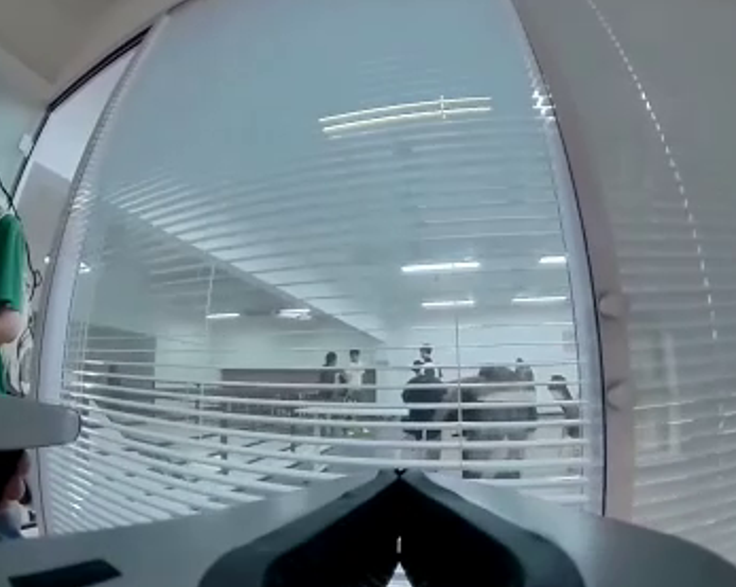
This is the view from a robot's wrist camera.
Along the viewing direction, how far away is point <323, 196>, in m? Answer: I'd estimate 0.424 m.
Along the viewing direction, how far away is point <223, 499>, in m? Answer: I'd estimate 0.359 m.
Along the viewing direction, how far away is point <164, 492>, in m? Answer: I'd estimate 0.383 m.
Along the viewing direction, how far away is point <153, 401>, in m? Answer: I'd estimate 0.426 m.
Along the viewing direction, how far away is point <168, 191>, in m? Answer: I'd estimate 0.524 m.
